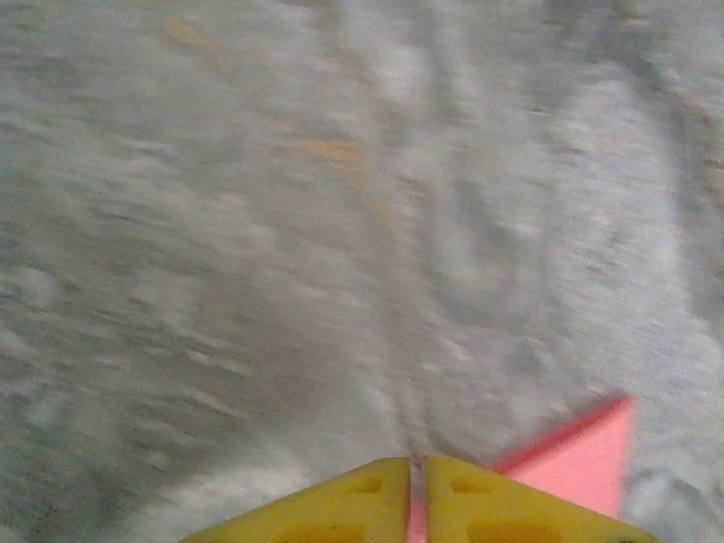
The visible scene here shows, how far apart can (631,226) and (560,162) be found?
0.120ft

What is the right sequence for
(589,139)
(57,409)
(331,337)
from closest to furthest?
(57,409) < (331,337) < (589,139)

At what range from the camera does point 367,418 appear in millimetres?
112

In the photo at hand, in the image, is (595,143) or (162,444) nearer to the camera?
(162,444)

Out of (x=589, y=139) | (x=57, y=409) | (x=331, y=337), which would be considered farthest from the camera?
(x=589, y=139)

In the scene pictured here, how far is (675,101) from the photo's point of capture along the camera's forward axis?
141 millimetres

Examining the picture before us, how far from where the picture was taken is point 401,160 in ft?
0.330

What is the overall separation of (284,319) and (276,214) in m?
0.018

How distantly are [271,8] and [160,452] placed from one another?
68 millimetres

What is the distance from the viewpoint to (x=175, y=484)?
9.3 cm

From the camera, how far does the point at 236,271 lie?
89 millimetres

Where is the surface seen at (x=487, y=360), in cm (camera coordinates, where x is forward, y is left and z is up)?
(12.7, -2.8, -2.0)

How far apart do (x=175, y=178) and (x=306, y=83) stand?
2.4 centimetres

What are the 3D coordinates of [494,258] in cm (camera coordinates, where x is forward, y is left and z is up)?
(12.0, -2.8, 0.3)

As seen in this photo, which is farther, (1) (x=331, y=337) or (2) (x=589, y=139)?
(2) (x=589, y=139)

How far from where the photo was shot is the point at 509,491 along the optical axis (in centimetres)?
7.4

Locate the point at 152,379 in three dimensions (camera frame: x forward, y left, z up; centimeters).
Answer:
(8.7, 3.1, -1.6)

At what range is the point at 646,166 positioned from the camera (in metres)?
0.141

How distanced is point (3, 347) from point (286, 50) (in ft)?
0.180

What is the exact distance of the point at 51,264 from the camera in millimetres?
76

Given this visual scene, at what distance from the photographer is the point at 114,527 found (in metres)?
0.089

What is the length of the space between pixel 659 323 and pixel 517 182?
8.2cm
